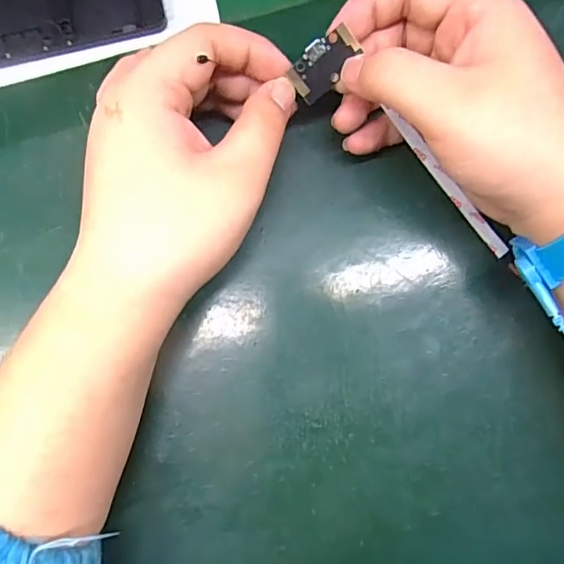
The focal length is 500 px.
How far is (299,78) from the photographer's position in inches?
9.83

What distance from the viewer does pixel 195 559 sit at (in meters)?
0.27

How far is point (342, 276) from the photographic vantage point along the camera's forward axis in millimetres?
284

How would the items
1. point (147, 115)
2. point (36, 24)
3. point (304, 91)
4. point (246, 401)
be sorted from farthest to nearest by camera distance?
point (36, 24) > point (246, 401) > point (304, 91) > point (147, 115)

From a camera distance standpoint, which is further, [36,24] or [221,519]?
[36,24]

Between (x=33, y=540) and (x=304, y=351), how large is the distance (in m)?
0.15

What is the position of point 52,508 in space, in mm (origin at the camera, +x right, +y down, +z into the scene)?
(-97, 96, 211)

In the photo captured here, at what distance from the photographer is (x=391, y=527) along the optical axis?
27.0 centimetres

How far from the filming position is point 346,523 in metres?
0.27

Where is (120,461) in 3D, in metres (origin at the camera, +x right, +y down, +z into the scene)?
(-0.080, 0.089, 0.246)

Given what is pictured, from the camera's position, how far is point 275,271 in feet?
0.93

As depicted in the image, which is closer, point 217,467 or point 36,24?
point 217,467

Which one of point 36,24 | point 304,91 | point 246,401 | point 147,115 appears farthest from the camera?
point 36,24

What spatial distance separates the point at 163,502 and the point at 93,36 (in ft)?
0.91

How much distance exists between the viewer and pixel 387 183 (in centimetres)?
29.0

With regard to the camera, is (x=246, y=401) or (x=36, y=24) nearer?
(x=246, y=401)

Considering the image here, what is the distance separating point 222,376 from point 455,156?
0.17m

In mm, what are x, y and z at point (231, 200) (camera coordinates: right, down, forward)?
(-22, -35, 214)

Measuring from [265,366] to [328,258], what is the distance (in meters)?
0.07

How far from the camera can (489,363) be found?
281mm

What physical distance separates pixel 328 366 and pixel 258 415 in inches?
1.89

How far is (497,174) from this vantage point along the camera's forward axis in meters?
0.21

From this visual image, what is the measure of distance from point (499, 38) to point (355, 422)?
0.656ft
